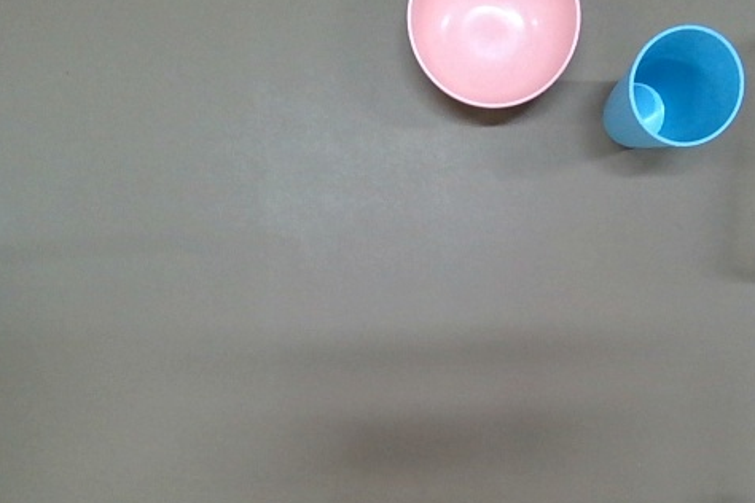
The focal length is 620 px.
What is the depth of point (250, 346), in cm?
56.1
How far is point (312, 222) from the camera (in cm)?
54.8
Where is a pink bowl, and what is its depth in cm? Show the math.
Pixel: (494, 11)
Edge pixels: (408, 23), (578, 23)
Size in the image = 578 - 408 = 170 px
Physical size ≈ 13.4 cm
Distance = focal length × physical size / size in the image = 620 × 13.4 / 170 = 48.9 cm
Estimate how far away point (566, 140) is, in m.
0.543
